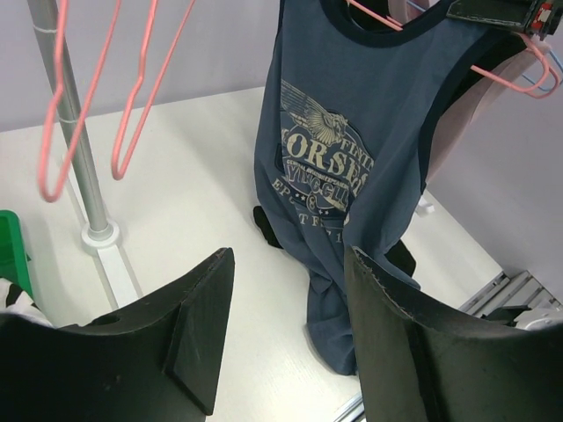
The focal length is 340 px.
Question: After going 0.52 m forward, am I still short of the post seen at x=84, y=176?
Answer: no

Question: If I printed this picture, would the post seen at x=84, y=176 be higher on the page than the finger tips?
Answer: yes

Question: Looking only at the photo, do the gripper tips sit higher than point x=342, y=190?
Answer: no

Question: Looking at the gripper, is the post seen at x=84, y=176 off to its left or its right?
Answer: left

